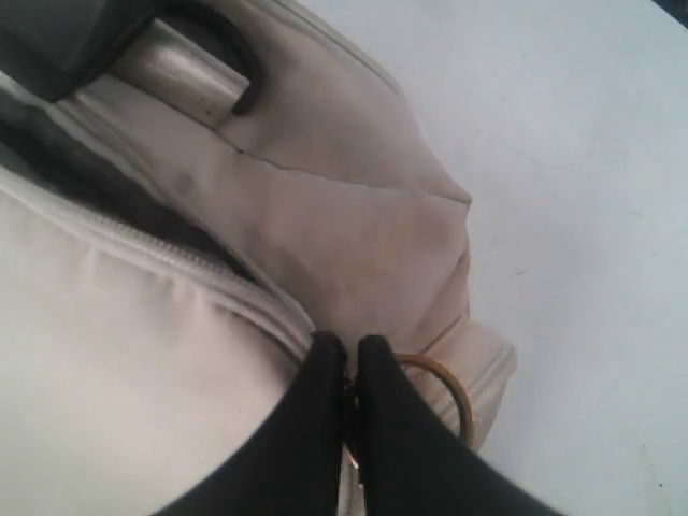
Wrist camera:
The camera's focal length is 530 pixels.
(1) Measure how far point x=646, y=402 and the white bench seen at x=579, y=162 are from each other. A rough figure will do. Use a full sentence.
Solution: The actual distance between point x=646, y=402 and the white bench seen at x=579, y=162 is close to 155 millimeters.
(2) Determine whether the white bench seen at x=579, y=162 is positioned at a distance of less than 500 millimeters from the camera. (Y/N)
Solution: Y
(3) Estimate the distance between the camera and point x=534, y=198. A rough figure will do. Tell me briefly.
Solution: Measured from the camera, point x=534, y=198 is 343 millimeters away.
